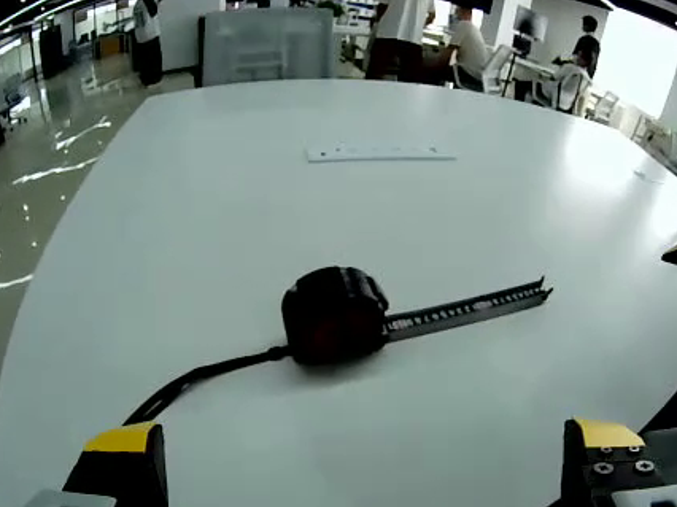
From the image, the width of the case at column 337, row 315 is estimated at 8.9 centimeters.
The black strap at column 199, row 375 appears at a camera distance of 25.2 centimeters.
Measured in 3D, the distance from the black strap at column 199, row 375 to the table at column 413, row 218 is 32.5 centimeters.
Of the two, the table at column 413, row 218 and the case at column 337, row 315, the one nearest the camera is the case.
